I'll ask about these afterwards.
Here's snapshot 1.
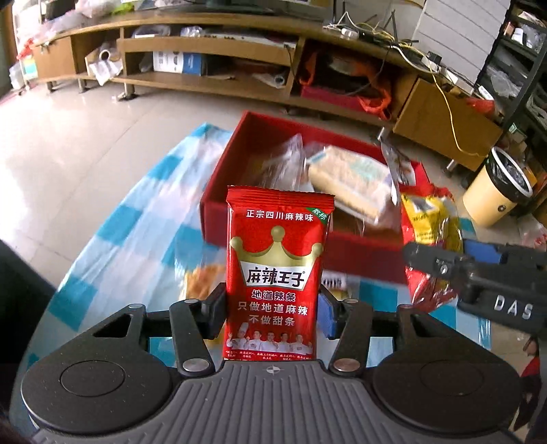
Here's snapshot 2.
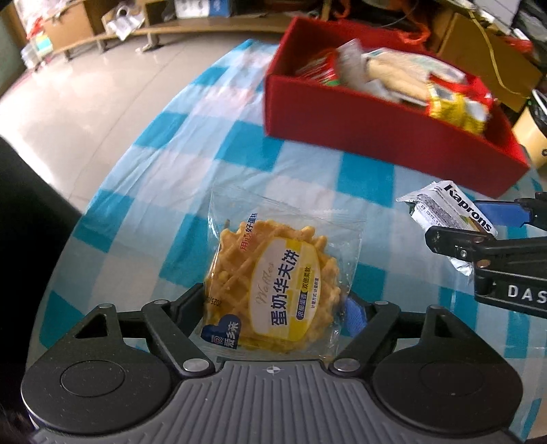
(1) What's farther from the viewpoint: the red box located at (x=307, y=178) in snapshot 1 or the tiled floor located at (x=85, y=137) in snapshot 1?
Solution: Of the red box located at (x=307, y=178) in snapshot 1 and the tiled floor located at (x=85, y=137) in snapshot 1, the one farther from the camera is the tiled floor.
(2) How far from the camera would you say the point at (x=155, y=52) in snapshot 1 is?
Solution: The z-distance from the camera to the point at (x=155, y=52) in snapshot 1 is 76.3 cm.
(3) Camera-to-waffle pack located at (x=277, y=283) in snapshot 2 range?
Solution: The waffle pack located at (x=277, y=283) in snapshot 2 is at a depth of 12.9 cm.
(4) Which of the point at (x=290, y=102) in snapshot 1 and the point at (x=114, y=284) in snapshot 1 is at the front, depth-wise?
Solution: Of the point at (x=290, y=102) in snapshot 1 and the point at (x=114, y=284) in snapshot 1, the lower depth value goes to the point at (x=114, y=284) in snapshot 1.
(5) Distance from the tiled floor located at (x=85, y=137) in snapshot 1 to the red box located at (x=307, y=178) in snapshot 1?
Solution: From the red box located at (x=307, y=178) in snapshot 1 to the tiled floor located at (x=85, y=137) in snapshot 1 it is 92.1 cm.
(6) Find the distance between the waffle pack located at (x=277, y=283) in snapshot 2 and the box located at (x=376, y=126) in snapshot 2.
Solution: From the waffle pack located at (x=277, y=283) in snapshot 2 to the box located at (x=376, y=126) in snapshot 2 it is 15.3 cm.
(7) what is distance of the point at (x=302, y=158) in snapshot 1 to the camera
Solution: Along the camera's viewing axis, the point at (x=302, y=158) in snapshot 1 is 29.8 cm out.
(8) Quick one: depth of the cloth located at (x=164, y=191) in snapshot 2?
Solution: The camera is separated from the cloth located at (x=164, y=191) in snapshot 2 by 20.5 cm.
